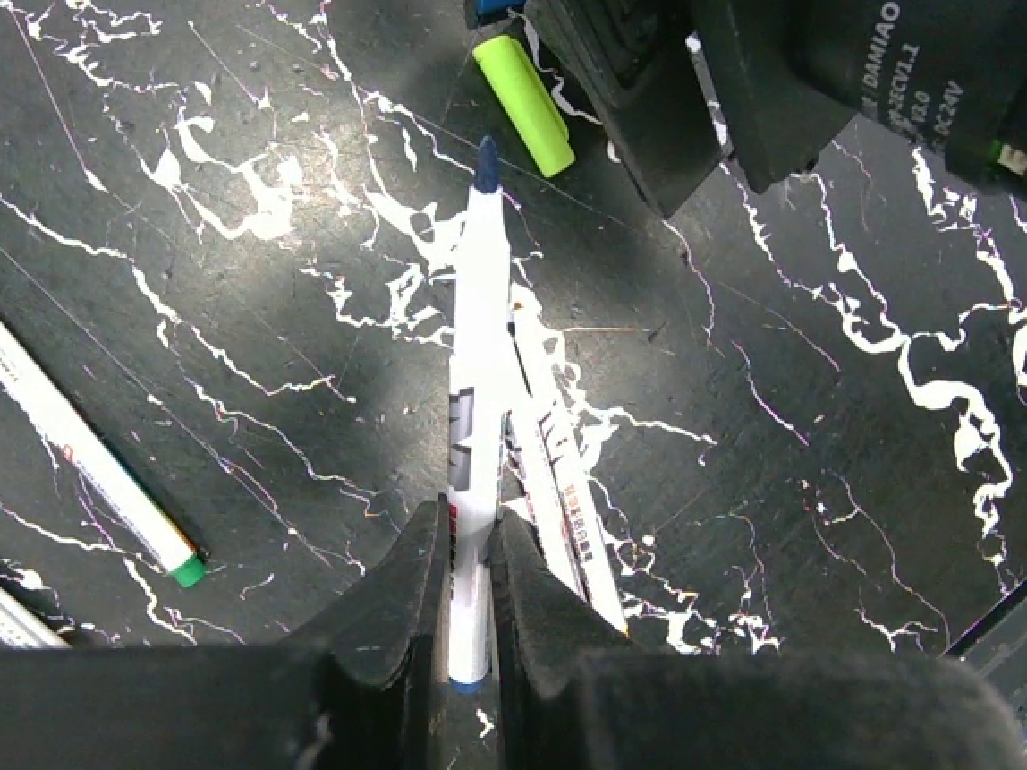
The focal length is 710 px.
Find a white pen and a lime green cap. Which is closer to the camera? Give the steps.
White pen: at (482, 344), depth ≈ 11.1 cm
Lime green cap: at (501, 58), depth ≈ 20.0 cm
Comparison: 11.1 < 20.0
Closer to the camera: white pen
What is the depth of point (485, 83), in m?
0.210
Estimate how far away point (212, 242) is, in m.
0.204
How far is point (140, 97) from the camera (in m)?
0.191
